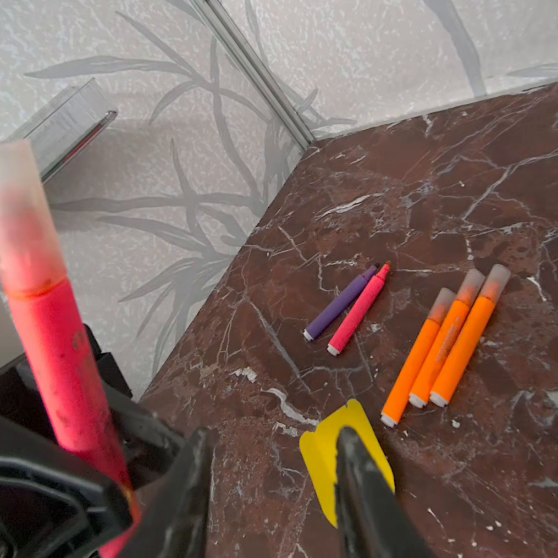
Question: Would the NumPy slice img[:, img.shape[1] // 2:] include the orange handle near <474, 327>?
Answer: yes

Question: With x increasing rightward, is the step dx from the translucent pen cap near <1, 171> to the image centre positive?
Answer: yes

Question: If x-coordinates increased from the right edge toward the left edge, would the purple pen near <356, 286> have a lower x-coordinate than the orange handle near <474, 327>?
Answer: no

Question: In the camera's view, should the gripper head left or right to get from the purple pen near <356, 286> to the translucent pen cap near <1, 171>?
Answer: left

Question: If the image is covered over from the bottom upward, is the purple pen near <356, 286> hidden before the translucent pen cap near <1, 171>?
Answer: yes

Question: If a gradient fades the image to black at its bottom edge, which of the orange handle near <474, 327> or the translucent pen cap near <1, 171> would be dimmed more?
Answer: the orange handle

